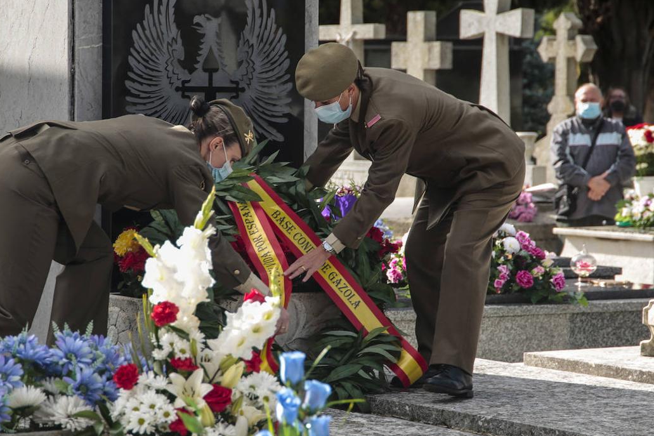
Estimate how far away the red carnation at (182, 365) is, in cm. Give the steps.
Endpoints: (170, 364), (196, 364)
Physical size ≈ 7.6 cm
Size in pixels = 196 - 170 = 26 px
Focal length ≈ 2510 px
Depth = focal length * physical size / size in pixels = 2510 * 7.6 / 26 = 733.7 cm
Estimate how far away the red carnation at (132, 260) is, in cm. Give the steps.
Endpoints: (116, 257), (149, 257)
Physical size ≈ 13.9 cm
Size in pixels = 149 - 116 = 33 px
Depth = focal length * physical size / size in pixels = 2510 * 13.9 / 33 = 1057.2 cm
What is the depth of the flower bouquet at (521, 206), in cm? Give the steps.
Endpoints: (529, 192), (513, 220)
Physical size ≈ 30.0 cm
Size in pixels = sqrt((529 - 513)^2 + (220 - 192)^2) = 32 px
Depth = focal length * physical size / size in pixels = 2510 * 30.0 / 32 = 2353.1 cm
